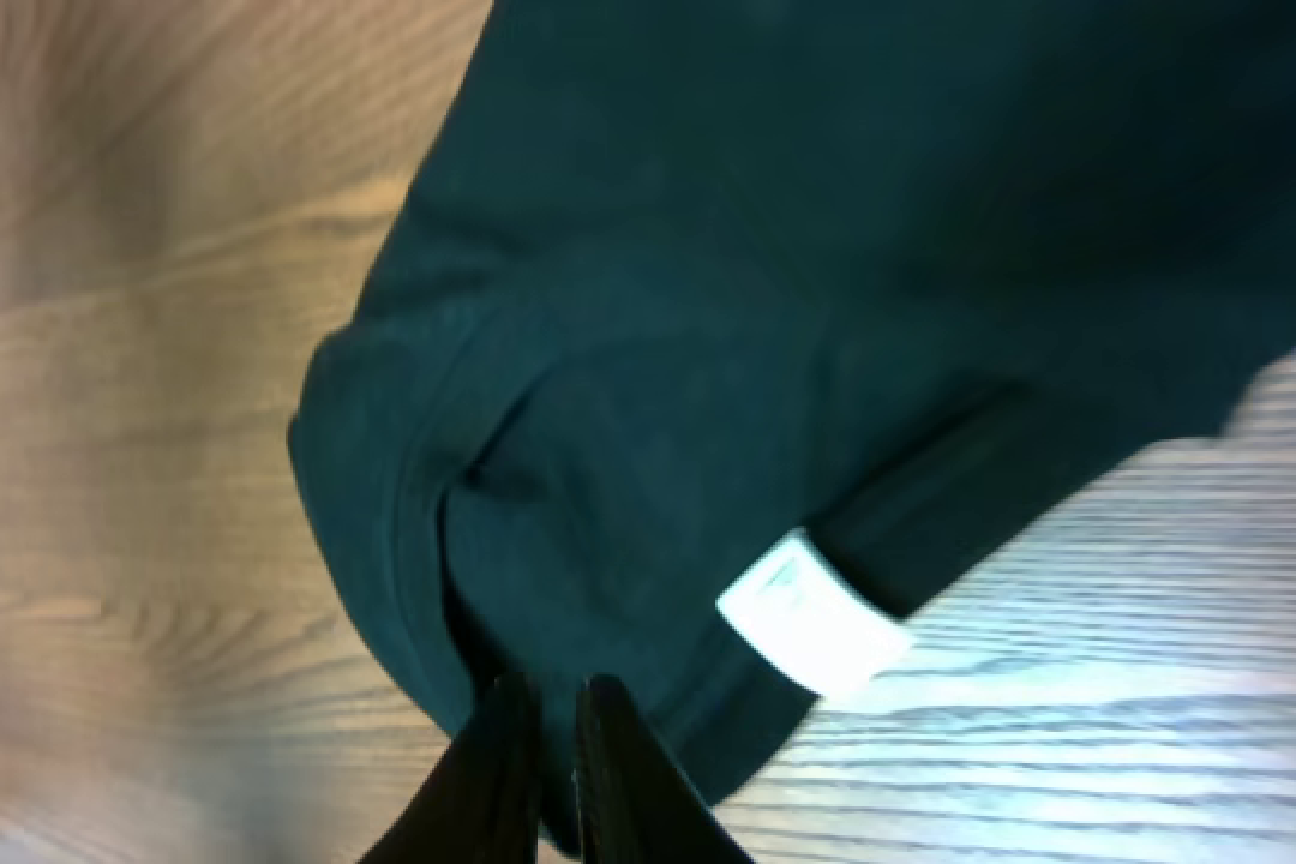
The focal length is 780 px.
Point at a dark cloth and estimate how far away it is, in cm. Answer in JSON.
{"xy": [841, 260], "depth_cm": 17.8}
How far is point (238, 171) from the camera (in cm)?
29.3
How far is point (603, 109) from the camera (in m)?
0.198
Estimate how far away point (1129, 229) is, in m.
0.156
